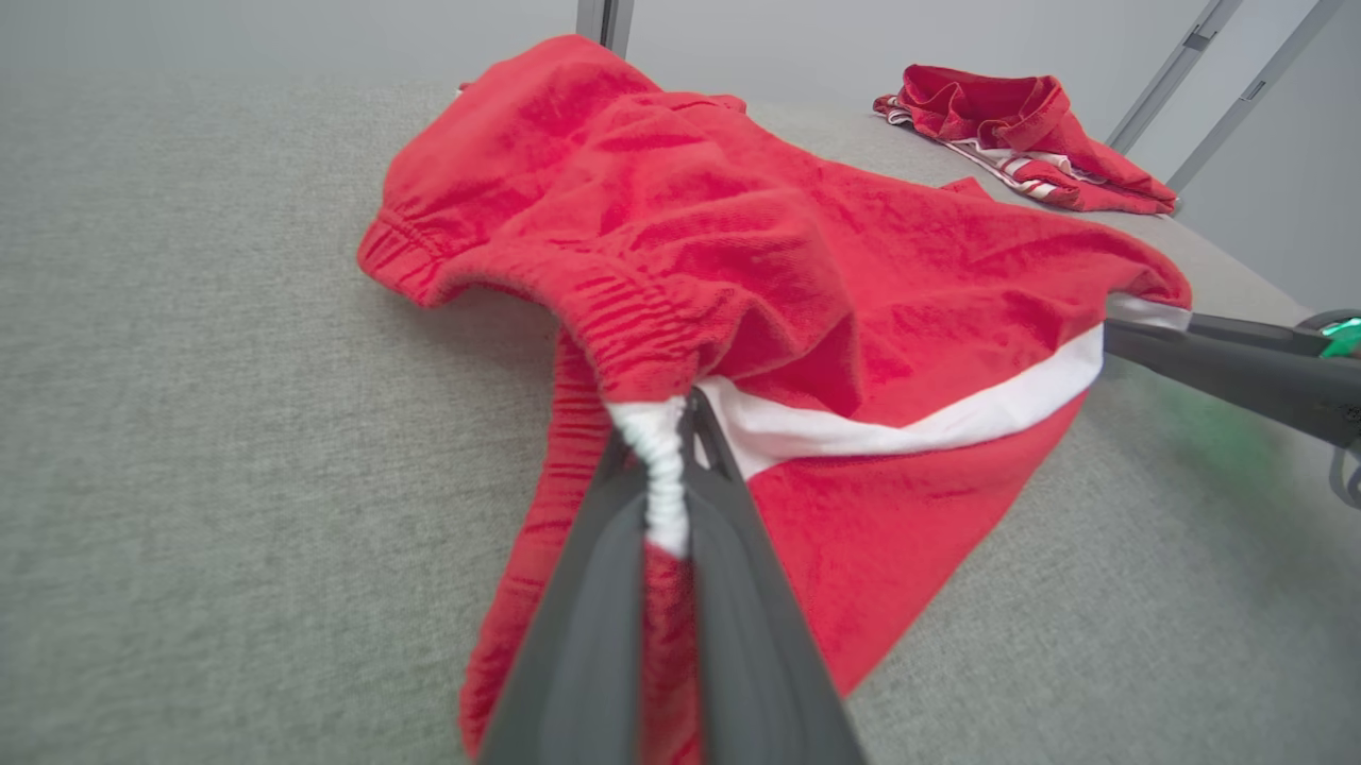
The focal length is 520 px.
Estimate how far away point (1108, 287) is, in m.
0.206
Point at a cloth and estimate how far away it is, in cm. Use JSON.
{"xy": [1004, 120], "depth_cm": 39.1}
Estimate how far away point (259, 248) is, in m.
0.166
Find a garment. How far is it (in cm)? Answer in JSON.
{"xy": [876, 306], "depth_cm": 20.7}
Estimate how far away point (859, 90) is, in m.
0.785
